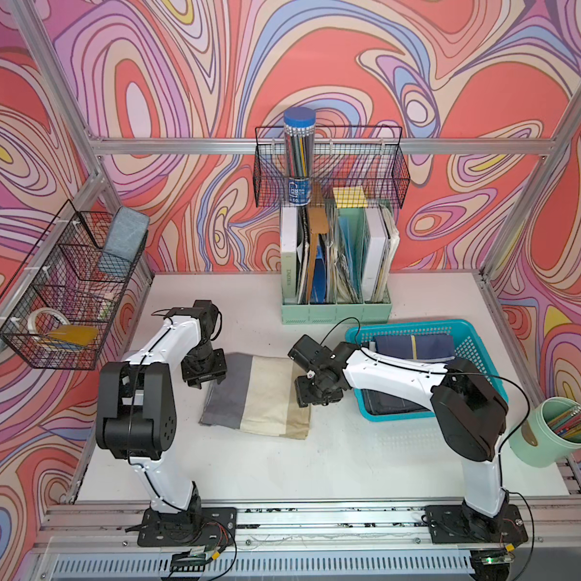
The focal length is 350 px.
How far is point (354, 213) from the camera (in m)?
1.08
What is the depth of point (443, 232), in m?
1.15
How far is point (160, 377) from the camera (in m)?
0.49
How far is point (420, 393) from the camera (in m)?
0.53
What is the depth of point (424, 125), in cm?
90.2
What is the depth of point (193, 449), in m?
0.89
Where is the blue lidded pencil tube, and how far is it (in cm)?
(299, 122), 73.3 cm
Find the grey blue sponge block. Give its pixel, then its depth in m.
(129, 227), 0.822 m
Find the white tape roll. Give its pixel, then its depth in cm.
(31, 329), 66.4 cm
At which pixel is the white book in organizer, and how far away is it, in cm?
(378, 235), 95.3 cm
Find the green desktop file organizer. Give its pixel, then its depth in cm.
(336, 265), 94.8 cm
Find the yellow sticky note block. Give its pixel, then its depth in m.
(344, 196), 0.931 m
